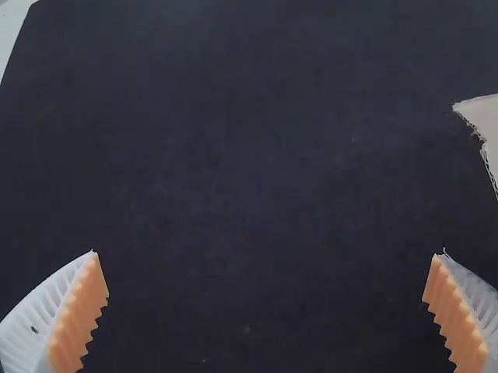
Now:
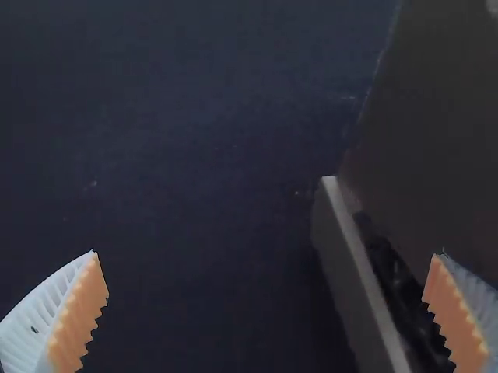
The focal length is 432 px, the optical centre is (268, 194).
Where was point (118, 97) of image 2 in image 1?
[266, 225]
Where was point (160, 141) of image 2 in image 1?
[319, 286]
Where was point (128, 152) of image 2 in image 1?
[283, 295]
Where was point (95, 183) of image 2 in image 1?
[245, 325]
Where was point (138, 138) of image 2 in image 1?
[293, 280]
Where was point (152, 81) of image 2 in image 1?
[304, 210]
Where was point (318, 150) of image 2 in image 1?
hidden
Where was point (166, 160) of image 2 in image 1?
[327, 308]
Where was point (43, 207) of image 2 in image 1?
[181, 343]
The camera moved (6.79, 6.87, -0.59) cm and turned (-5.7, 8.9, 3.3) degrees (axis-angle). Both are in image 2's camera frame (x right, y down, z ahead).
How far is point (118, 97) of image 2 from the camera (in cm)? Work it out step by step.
In image 1: (266, 225)
Lens distortion: too large to triangulate
Estimated depth ≈ 30.9 cm
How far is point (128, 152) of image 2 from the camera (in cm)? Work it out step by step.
In image 1: (283, 295)
Lens distortion: too large to triangulate
Estimated depth ≈ 28.9 cm
